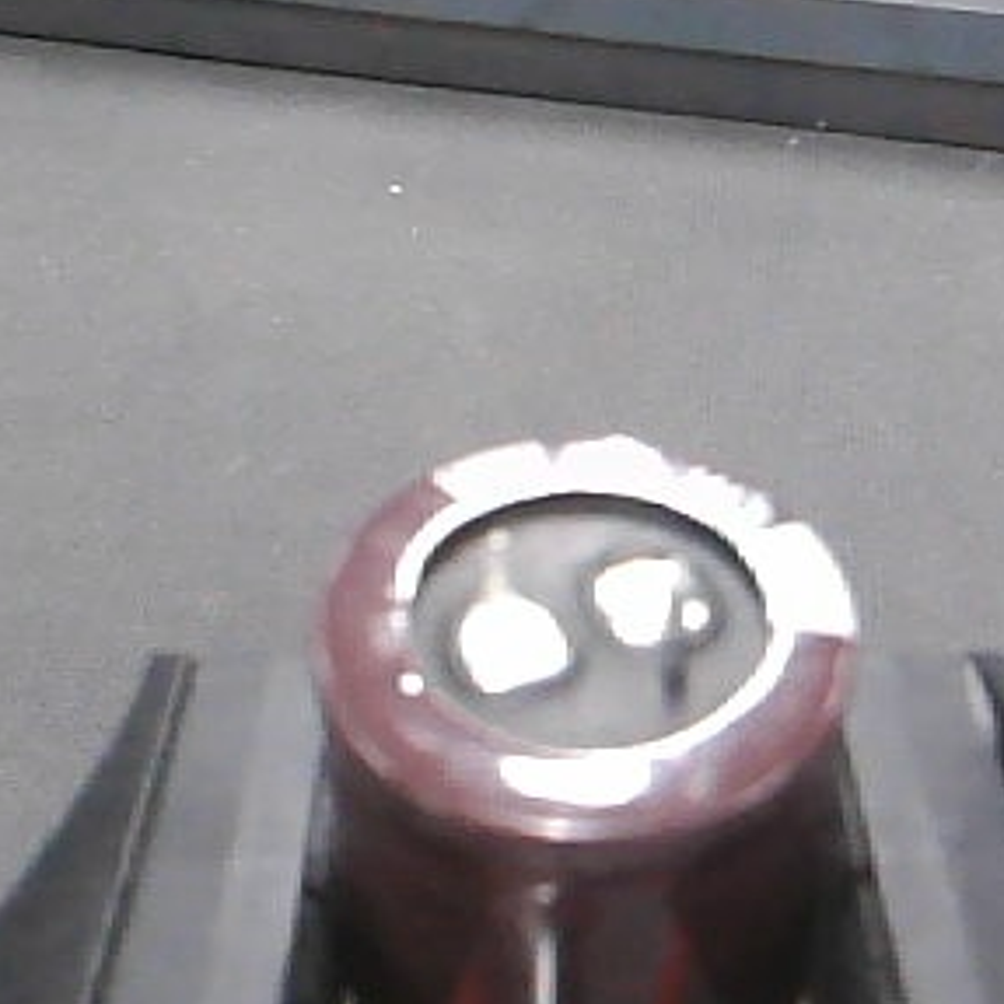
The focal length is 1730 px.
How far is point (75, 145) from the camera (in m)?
0.853
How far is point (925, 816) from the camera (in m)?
0.093
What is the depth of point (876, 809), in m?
0.093
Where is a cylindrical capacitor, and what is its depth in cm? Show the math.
Position in the image: (582, 662)
Edges: (334, 822), (834, 822)
Size in pixels = 834 - 334 = 500 px
Real size ≈ 2.7 cm
Distance from the camera = focal length · real size / size in pixels = 1730 · 2.7 / 500 = 9.3 cm
